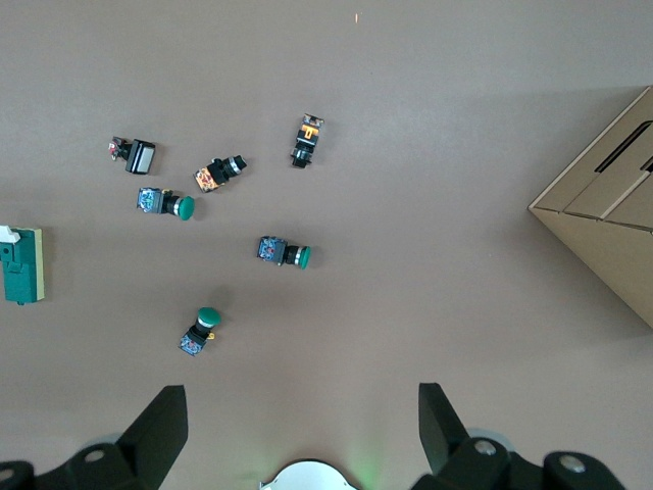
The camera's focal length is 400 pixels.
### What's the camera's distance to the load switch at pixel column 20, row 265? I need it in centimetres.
Around 61.5 cm

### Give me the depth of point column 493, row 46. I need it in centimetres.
Around 57.3 cm

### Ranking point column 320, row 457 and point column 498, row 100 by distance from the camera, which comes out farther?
Point column 320, row 457

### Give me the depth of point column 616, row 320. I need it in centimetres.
Around 64.7 cm

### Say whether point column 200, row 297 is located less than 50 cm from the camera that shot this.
No

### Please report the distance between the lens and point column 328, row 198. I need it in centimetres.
Around 62.1 cm

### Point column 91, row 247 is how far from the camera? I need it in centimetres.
Around 64.6 cm

